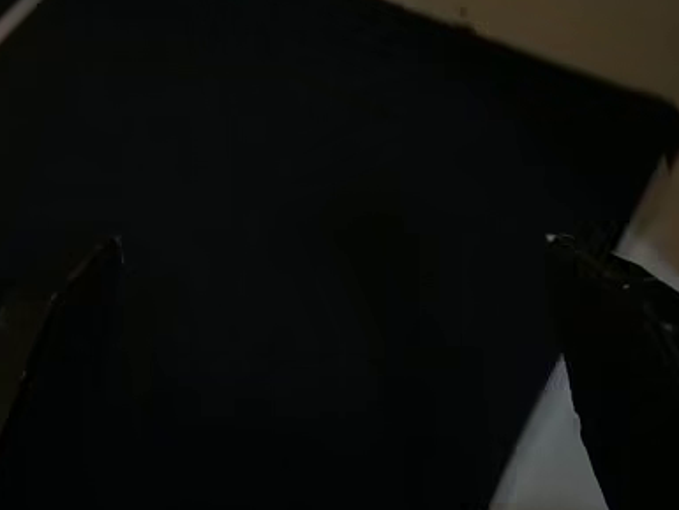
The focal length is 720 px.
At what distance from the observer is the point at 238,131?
0.904 meters

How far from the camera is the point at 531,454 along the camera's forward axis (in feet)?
2.418

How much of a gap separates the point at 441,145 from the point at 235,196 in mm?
258

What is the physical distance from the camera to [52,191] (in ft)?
2.958

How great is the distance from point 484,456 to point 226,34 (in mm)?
632

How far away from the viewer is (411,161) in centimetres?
86.7

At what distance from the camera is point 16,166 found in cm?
92.4

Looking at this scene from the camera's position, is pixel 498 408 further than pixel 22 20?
No

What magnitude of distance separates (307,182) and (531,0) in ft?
1.296

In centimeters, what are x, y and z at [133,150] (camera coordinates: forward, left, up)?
(91.1, 26.9, 13.5)

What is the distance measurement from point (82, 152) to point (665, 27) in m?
0.770

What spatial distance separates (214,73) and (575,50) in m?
0.471

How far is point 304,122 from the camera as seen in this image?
901 mm

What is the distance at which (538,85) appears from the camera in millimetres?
891

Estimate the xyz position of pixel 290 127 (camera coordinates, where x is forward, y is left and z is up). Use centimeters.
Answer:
(90.0, 6.4, 16.2)

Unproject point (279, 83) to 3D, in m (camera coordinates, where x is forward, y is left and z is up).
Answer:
(0.929, 0.080, 0.226)

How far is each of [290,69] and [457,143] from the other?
245 millimetres

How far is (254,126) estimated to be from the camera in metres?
0.906

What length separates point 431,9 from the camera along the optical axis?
957 mm
